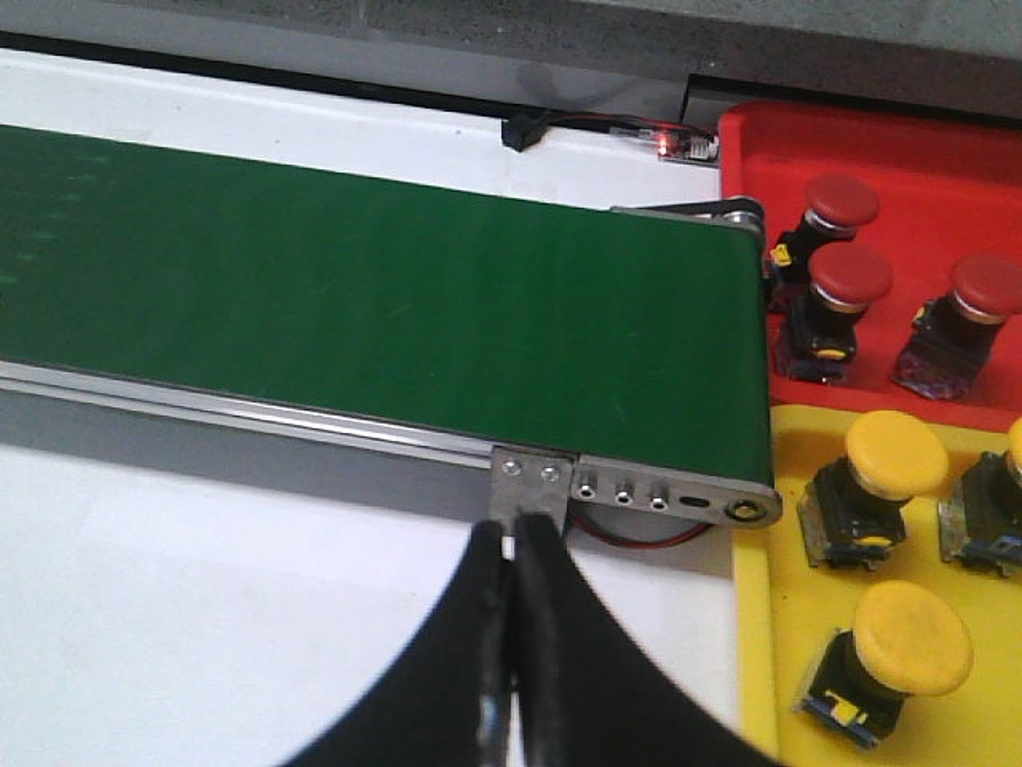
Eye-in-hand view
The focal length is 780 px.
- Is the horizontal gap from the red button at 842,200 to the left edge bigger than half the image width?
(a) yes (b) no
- a
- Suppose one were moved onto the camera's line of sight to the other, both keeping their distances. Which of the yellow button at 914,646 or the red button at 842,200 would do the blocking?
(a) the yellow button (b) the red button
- a
